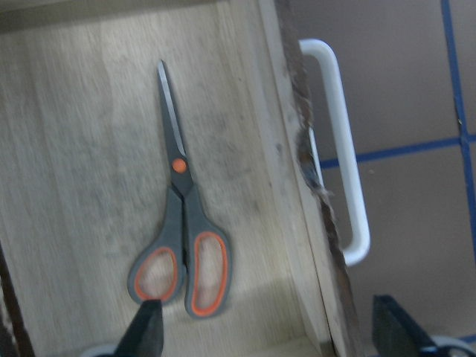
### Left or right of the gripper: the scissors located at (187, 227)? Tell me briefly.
From what I can see, left.

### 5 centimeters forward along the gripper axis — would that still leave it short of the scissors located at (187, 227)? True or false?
True.

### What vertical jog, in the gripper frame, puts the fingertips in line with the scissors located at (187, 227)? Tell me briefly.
1.2 centimeters up in the tool frame.

